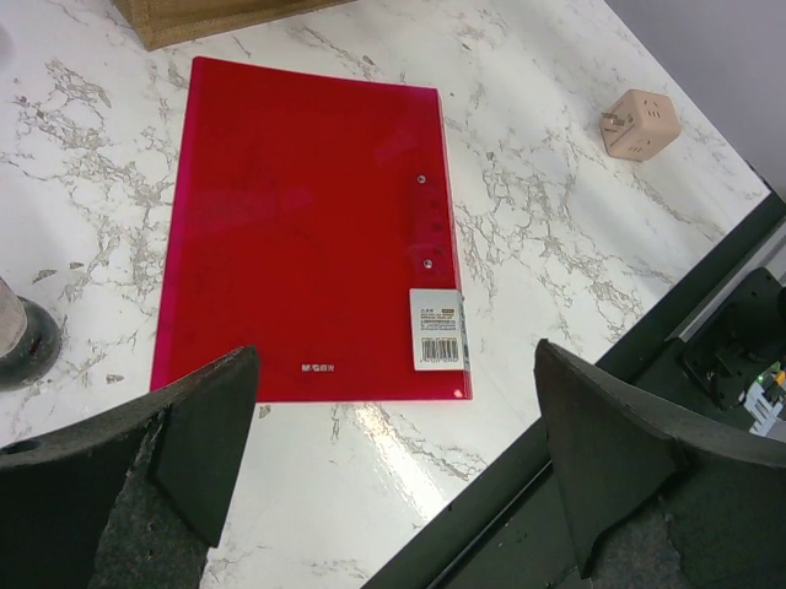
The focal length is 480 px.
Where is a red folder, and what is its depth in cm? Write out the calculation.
Location: (312, 215)
Edges: (172, 222), (455, 255)
Size in the image = √((455 − 172)² + (255 − 222)²) = 285 px
Physical size ≈ 23.8 cm
Distance from the camera = focal length × physical size ÷ size in the image = 480 × 23.8 ÷ 285 = 40.1 cm
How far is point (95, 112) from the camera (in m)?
0.392
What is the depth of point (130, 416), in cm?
9.1
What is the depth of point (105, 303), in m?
0.344
